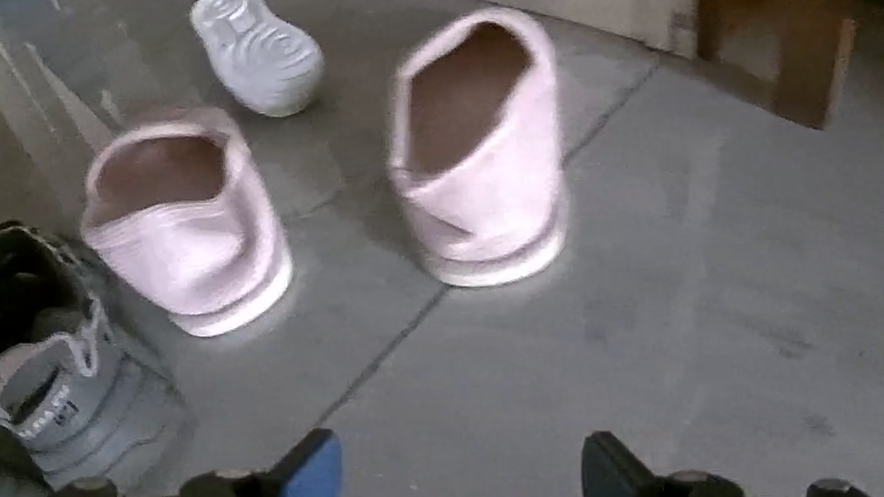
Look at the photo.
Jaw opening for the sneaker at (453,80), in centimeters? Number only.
8.7
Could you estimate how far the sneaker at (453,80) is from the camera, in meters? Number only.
0.379
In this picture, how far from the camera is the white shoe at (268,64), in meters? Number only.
0.427
